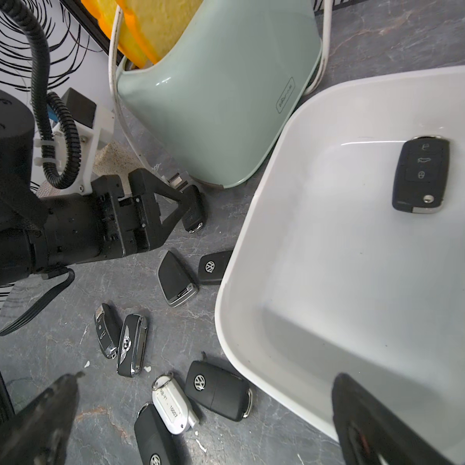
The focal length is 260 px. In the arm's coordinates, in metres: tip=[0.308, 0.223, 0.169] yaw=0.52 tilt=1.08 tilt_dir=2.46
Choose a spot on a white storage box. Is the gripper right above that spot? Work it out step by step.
White storage box: at (243, 322)
Where the gripper would land: (312, 383)
Error right in the picture ≈ -0.050 m
Error up in the picture ≈ 0.046 m
Picture right, in the arm's axes = (cos(yaw), sin(yaw)) = (cos(0.52), sin(0.52)) = (0.868, 0.497)
Picture up, in the arm's axes = (-sin(yaw), cos(yaw)) = (-0.497, 0.868)
Move = error right × picture right + error up × picture up = -0.050 × (0.868, 0.497) + 0.046 × (-0.497, 0.868) = (-0.066, 0.015) m
New position = tip + move = (0.308, 0.223) + (-0.066, 0.015) = (0.242, 0.238) m
Length of the move = √((-0.066)² + 0.015²) = 0.068 m
Lined up (within 0.02 m)? 0.068 ≥ 0.02, so no
